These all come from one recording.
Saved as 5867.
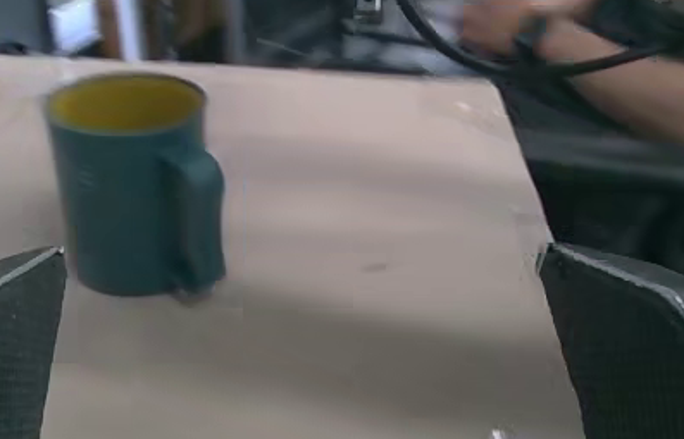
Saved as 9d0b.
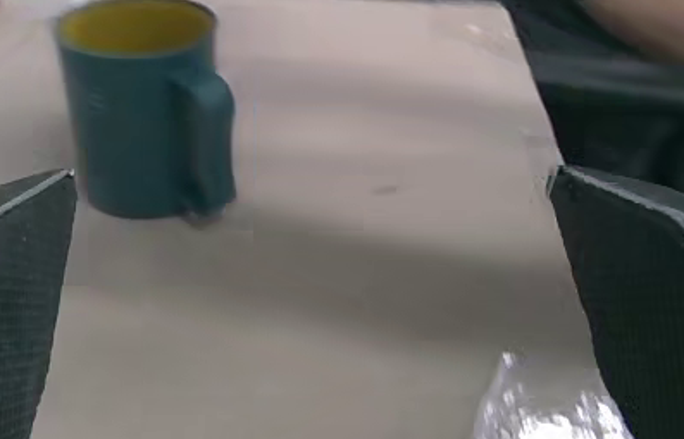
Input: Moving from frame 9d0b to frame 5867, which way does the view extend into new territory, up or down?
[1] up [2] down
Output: 1
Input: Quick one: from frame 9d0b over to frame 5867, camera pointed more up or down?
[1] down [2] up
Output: 2
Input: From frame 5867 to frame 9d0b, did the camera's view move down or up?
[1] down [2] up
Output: 1
